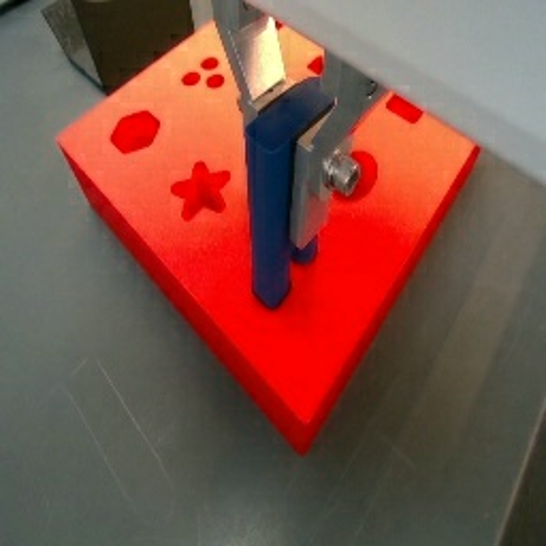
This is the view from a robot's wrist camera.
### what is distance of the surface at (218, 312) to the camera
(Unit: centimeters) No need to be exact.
17 centimeters

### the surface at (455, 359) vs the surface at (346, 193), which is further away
the surface at (455, 359)

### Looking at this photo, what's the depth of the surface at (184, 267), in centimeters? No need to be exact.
18 centimeters

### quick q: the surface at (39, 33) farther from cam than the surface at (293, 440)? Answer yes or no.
yes

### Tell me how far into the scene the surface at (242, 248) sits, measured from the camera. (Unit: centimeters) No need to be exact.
19 centimeters

